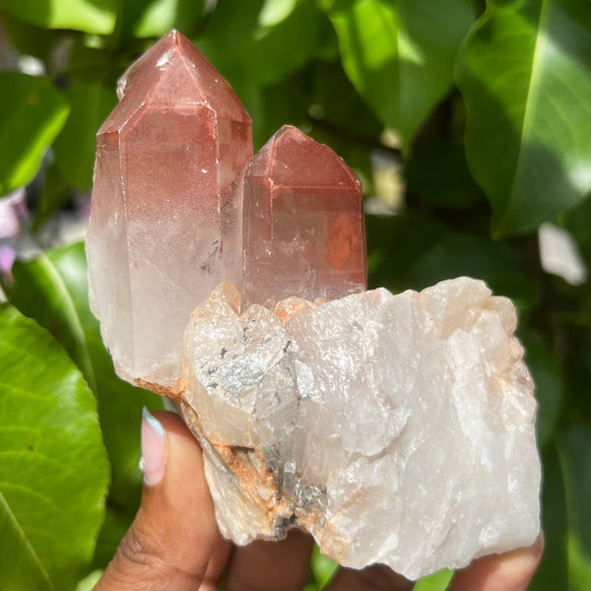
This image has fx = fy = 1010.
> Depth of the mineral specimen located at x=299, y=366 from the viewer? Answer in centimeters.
It's about 18.6 centimeters away.
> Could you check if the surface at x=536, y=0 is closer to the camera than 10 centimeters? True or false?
False.
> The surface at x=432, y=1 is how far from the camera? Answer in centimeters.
Around 21.8 centimeters.
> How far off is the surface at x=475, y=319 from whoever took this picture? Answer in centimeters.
Roughly 20.0 centimeters from the viewpoint.
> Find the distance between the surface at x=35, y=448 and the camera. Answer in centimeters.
I'd say 19.8 centimeters.
